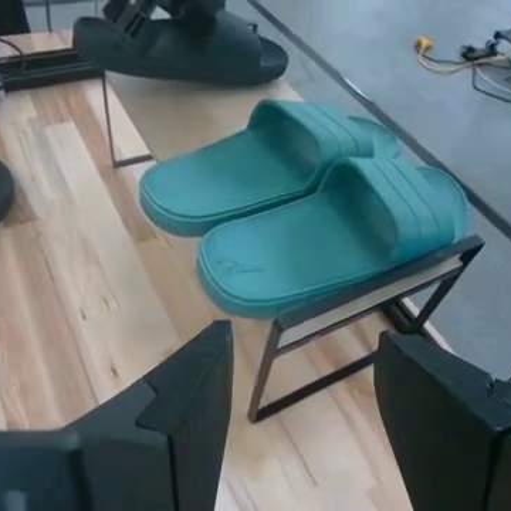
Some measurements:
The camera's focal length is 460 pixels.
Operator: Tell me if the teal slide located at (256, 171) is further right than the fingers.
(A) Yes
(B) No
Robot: (B) No
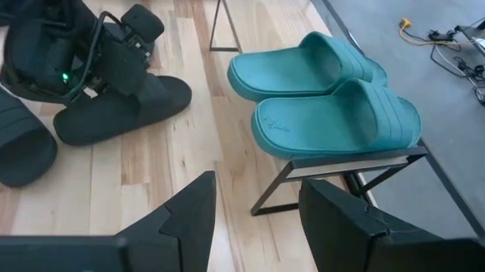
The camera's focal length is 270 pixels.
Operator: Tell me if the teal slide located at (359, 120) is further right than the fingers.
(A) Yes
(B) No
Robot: (A) Yes
